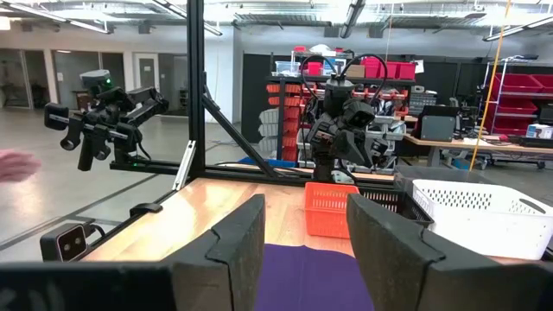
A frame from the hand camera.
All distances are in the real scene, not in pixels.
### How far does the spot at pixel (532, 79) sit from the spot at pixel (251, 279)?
approx 5.51 meters

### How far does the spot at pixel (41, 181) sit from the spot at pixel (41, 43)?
approx 3.30 meters

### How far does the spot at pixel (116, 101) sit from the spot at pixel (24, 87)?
approx 5.84 meters

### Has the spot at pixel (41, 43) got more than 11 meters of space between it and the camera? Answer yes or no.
no

